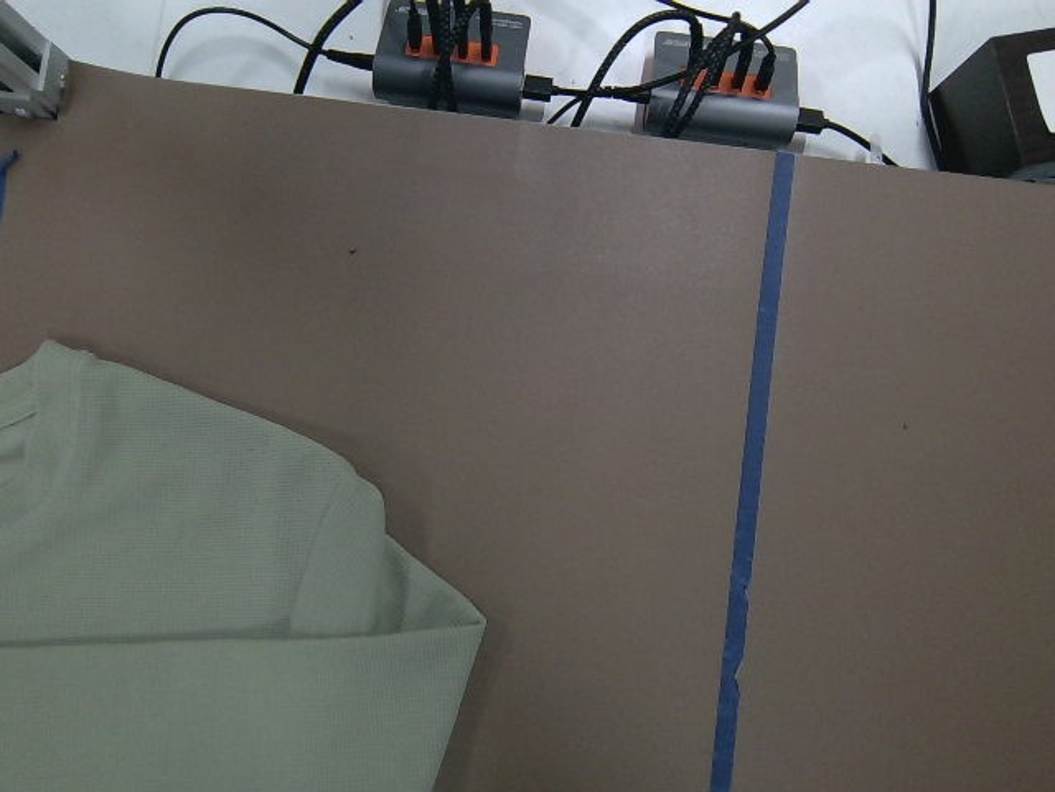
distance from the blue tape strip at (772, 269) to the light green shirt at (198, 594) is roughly 0.330 m
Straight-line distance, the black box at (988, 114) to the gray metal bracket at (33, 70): 0.520 m.
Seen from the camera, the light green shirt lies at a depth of 0.372 m.
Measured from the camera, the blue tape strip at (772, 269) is 0.393 m away.
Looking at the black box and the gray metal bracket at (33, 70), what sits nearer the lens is the gray metal bracket.
